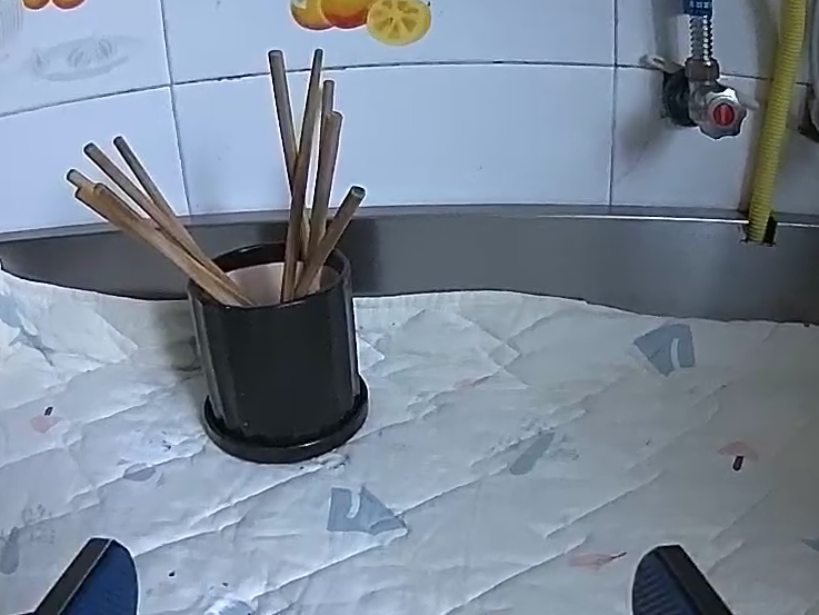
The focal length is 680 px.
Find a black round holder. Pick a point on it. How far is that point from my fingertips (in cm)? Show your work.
Where the fingertips would meet: pixel (386, 542), depth ≈ 12.9 cm
Black round holder: pixel (287, 396), depth ≈ 41.5 cm
Ahead = object depth - fingertip depth = 41.5 - 12.9 = 28.6 cm
Right of the fingertips ≈ -5.8 cm
Down from the fingertips ≈ -1.1 cm
Distance = sqrt(ahead^2 + right^2 + down^2) = sqrt(28.6^2 + (-5.8)^2 + (-1.1)^2) = 29.2 cm
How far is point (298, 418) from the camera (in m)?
0.425
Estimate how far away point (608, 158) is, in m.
0.479
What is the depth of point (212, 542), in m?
0.372
